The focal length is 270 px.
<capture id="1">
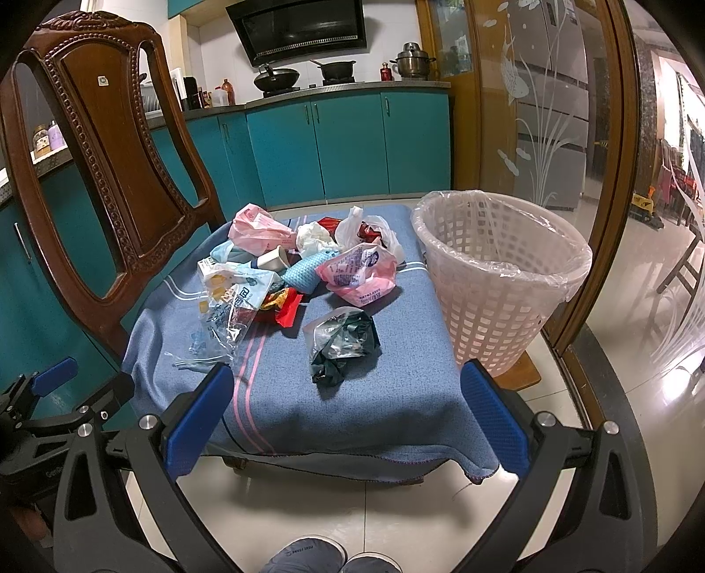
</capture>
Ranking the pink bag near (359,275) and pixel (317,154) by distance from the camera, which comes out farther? Pixel (317,154)
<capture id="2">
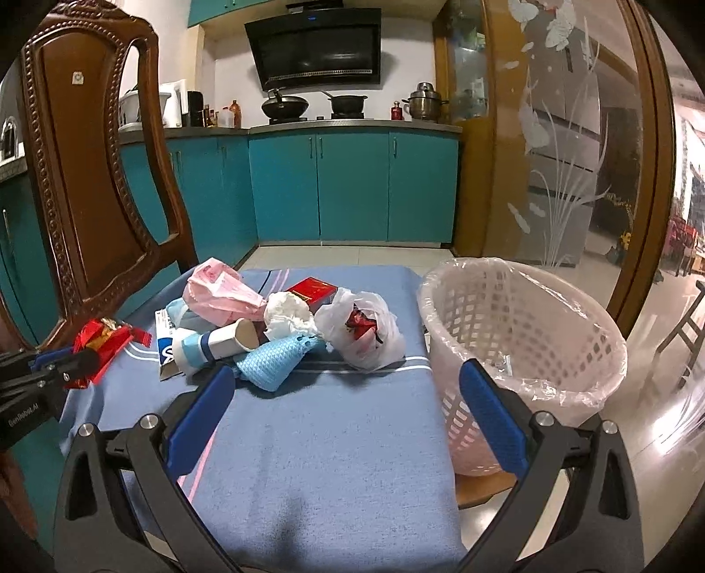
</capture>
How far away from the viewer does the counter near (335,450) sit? Approx. 190 millimeters
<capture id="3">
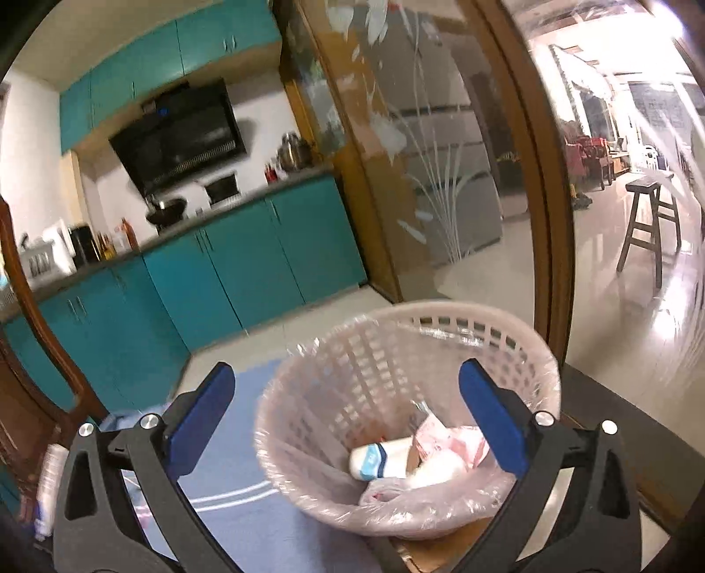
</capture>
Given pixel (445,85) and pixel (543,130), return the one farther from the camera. Pixel (445,85)
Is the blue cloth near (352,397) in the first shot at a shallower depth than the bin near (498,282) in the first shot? Yep
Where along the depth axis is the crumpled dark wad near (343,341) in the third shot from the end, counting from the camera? Approx. 229 millimeters
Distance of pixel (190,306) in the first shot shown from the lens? Approx. 367 millimeters
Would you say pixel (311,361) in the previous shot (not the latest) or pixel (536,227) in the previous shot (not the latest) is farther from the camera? Pixel (536,227) in the previous shot (not the latest)
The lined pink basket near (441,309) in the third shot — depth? Approx. 317 millimeters
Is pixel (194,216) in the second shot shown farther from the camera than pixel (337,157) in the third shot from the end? Nope
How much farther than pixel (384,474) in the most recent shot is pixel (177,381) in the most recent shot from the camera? Approx. 957 millimeters
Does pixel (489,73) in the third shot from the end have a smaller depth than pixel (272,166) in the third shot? Yep
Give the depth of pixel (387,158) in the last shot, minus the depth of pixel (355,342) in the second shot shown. 621 millimeters
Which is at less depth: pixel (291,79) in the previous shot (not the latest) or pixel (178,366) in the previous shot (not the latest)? Pixel (178,366) in the previous shot (not the latest)
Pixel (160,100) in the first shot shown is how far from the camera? Approx. 355 millimeters
